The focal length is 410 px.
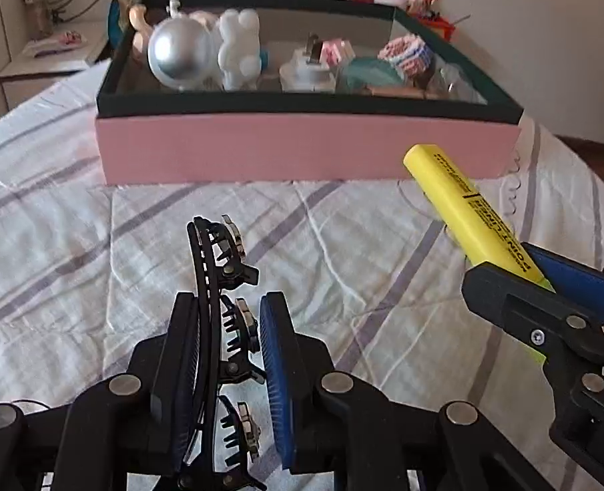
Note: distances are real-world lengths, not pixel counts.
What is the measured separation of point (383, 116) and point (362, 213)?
58 mm

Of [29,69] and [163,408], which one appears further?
[29,69]

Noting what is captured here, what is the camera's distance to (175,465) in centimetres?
6.5

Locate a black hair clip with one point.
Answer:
(213,258)

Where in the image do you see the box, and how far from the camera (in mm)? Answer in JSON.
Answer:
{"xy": [302, 155], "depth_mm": 238}

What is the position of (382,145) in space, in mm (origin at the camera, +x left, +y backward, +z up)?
(-50, -245, 59)

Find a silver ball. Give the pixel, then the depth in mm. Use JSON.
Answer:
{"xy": [180, 55], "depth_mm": 216}

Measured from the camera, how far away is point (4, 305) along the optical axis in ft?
0.50

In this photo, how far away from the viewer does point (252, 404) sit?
0.486 feet

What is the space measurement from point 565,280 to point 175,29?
24.2 centimetres

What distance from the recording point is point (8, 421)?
0.06 m

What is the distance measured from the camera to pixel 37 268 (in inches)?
6.69

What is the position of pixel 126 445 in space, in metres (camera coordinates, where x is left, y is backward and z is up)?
(0.030, -0.063, -0.037)

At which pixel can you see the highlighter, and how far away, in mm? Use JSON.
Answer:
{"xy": [469, 215], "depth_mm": 152}

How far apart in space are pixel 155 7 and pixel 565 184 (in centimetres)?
41.6

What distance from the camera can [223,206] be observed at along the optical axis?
8.81 inches

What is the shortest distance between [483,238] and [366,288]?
0.07m

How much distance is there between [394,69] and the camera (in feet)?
1.02

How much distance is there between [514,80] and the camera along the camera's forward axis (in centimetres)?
160.4

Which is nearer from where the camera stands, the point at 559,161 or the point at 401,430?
the point at 401,430

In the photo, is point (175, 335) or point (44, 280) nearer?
point (175, 335)
